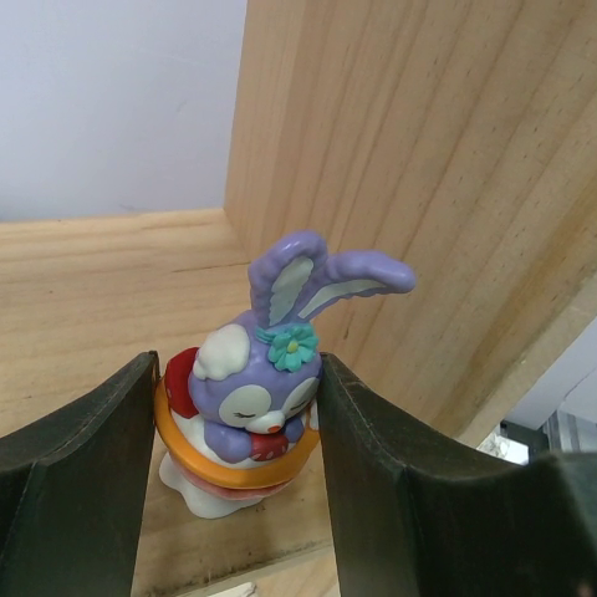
Question: I need to line up with the purple bunny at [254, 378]. How far sideways (centimetres)?
Answer: 0.5 cm right

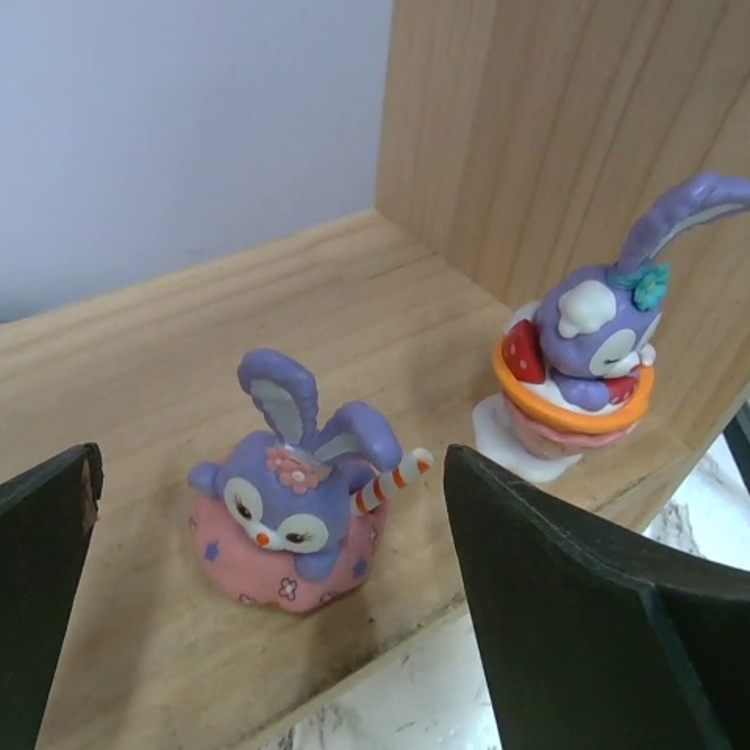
Question: I need to line up with the purple bunny at [286, 483]. How far sideways (centimetres)?
Answer: 0.4 cm right

